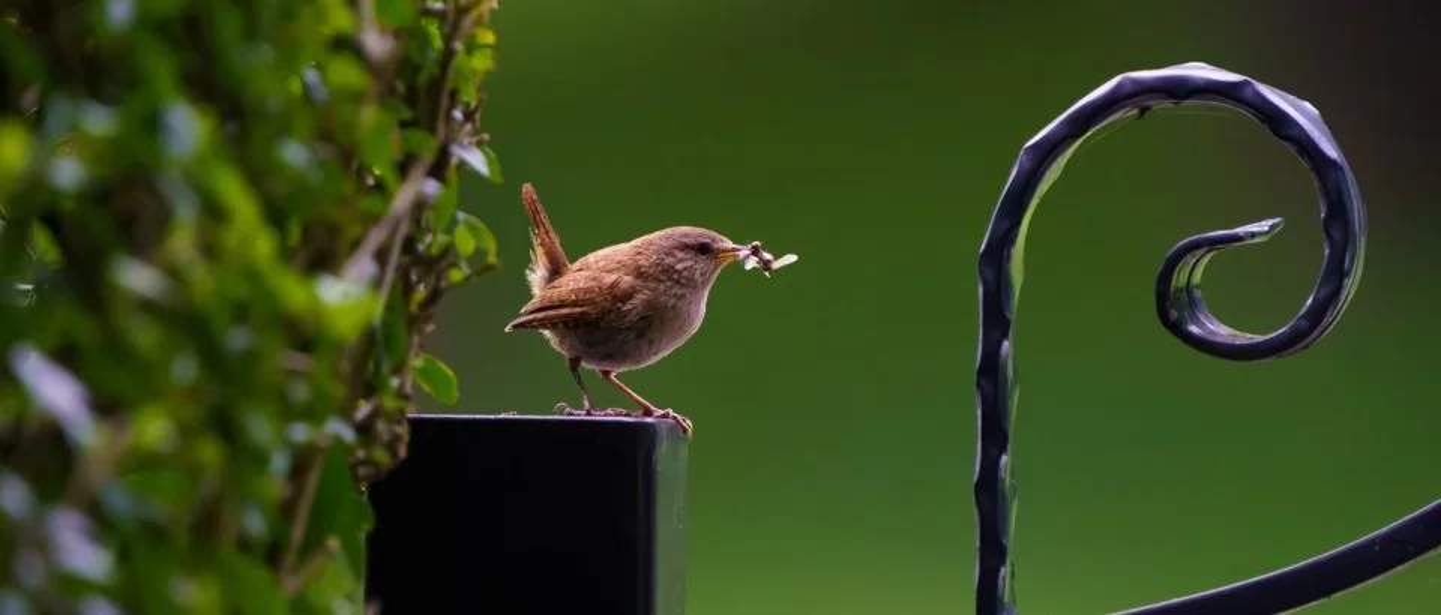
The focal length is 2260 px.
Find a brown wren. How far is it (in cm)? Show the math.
Pixel: (620, 300)
Opposite edges: (506, 327), (749, 249)
Size in the image = sqrt((749 - 506)^2 + (327 - 249)^2) = 255 px
True size: about 8.2 cm
Depth = focal length * true size / size in the image = 2260 * 8.2 / 255 = 72.7 cm
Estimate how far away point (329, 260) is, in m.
0.38
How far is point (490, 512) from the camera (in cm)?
44.1
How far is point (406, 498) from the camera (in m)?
0.44
